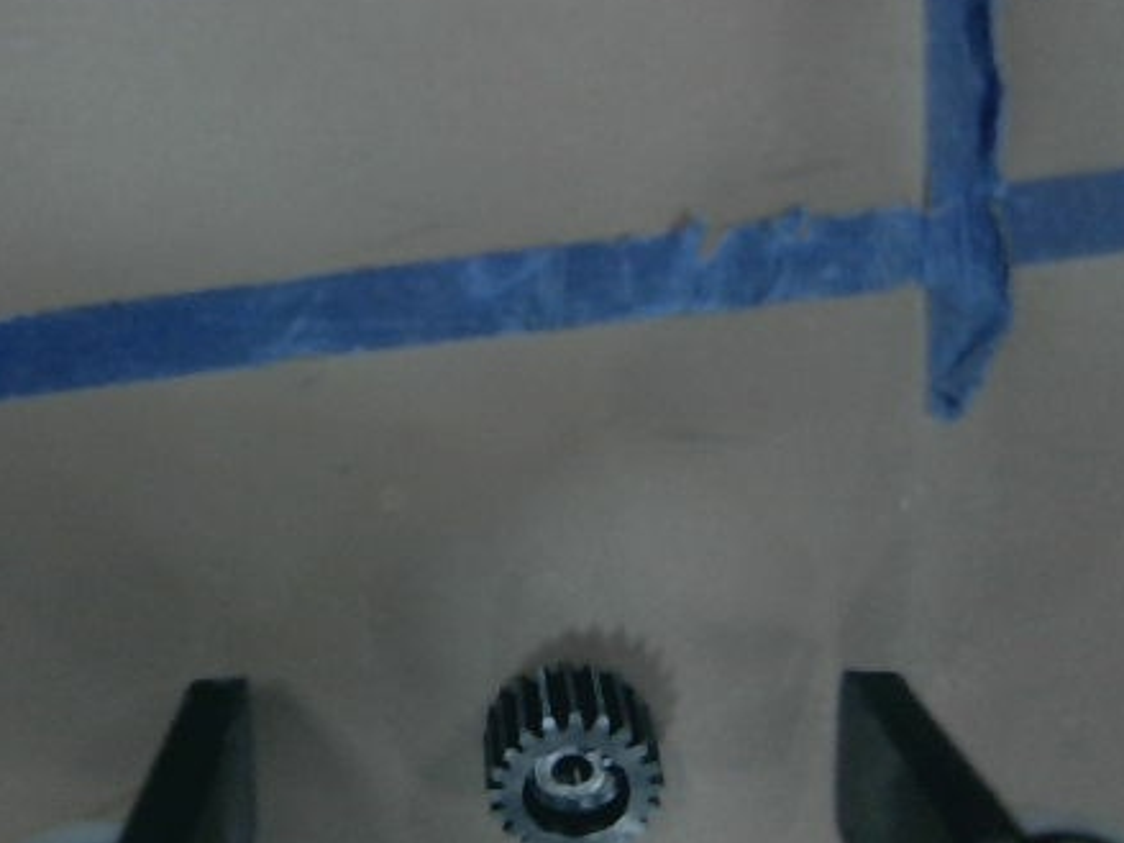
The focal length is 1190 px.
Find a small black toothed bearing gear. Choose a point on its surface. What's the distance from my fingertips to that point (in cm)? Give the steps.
Where the fingertips would meet: pixel (539, 720), depth ≈ 16.0 cm
Small black toothed bearing gear: pixel (574, 764), depth ≈ 15.1 cm
Forward = object depth - fingertip depth = 15.1 - 16.0 = -0.9 cm
Right of the fingertips ≈ 0.4 cm
Down from the fingertips ≈ 0.2 cm
Distance = √(forward² + right² + down²) = √((-0.9)² + 0.4² + 0.2²) = 1.0 cm
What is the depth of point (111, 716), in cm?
15.3
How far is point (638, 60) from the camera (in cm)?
12.9
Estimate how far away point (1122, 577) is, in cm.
14.9
